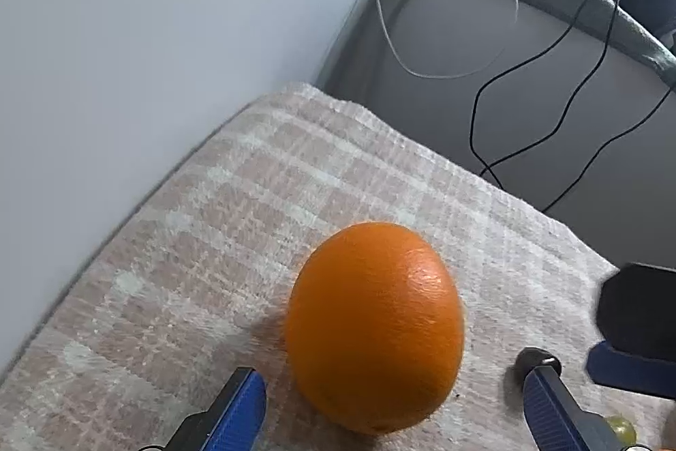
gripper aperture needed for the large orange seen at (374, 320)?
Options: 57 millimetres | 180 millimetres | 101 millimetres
57 millimetres
